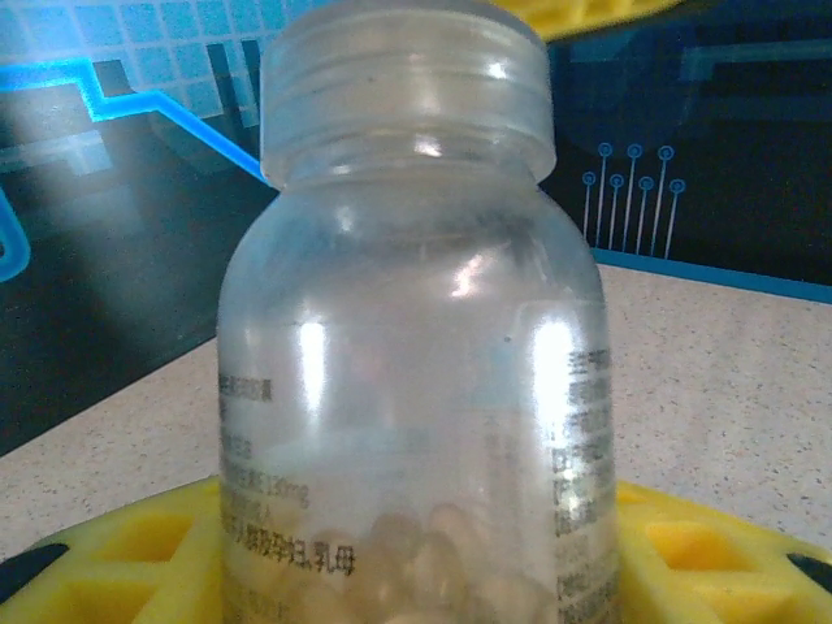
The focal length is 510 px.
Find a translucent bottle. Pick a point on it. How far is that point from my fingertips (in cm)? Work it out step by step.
Where the fingertips would meet: at (422, 497), depth: about 9.3 cm
Translucent bottle: at (411, 364), depth: about 5.1 cm
Ahead = object depth - fingertip depth = 5.1 - 9.3 = -4.2 cm
Right of the fingertips: about -0.2 cm
Down from the fingertips: about -2.9 cm
Straight-line distance = sqrt(ahead^2 + right^2 + down^2) = sqrt((-4.2)^2 + (-0.2)^2 + (-2.9)^2) = 5.1 cm
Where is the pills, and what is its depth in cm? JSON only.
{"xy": [428, 553], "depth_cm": 4.9}
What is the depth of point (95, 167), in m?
0.45
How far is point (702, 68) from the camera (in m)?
0.54
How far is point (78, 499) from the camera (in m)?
0.38
